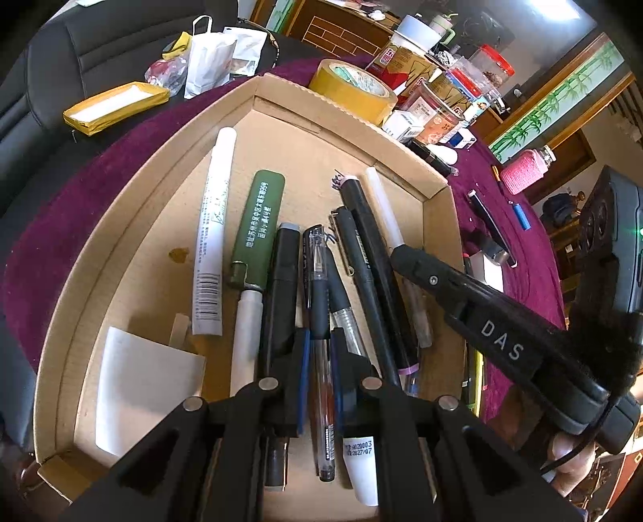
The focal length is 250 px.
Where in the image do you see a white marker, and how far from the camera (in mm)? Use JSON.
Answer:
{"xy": [212, 229], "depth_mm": 120}

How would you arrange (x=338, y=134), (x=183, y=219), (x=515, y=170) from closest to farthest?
(x=183, y=219), (x=338, y=134), (x=515, y=170)

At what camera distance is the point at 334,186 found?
18.5 centimetres

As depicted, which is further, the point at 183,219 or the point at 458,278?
the point at 183,219

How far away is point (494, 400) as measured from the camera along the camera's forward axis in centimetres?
19.7

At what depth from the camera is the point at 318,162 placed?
7.43 inches

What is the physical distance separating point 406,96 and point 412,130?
0.309 feet

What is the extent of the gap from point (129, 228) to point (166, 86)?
83.5 centimetres

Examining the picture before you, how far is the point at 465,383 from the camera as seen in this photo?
172 mm

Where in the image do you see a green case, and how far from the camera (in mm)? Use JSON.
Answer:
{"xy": [259, 224], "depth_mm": 132}

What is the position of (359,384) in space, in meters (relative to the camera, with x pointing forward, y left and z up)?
(0.080, -0.014, -0.040)

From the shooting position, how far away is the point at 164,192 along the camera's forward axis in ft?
0.39

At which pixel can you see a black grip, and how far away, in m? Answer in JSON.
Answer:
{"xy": [320, 311], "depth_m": 0.128}

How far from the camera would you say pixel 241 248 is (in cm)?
12.3

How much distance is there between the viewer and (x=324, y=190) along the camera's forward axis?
7.04 inches

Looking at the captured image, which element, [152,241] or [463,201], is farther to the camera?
[463,201]

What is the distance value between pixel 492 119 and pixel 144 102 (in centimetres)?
144.1

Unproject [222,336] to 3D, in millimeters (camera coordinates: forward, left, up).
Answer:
(115, 50, -34)

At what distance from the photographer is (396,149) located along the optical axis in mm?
194

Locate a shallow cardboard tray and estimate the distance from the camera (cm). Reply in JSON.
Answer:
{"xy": [133, 224], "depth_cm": 9.9}

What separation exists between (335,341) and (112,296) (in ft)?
0.39
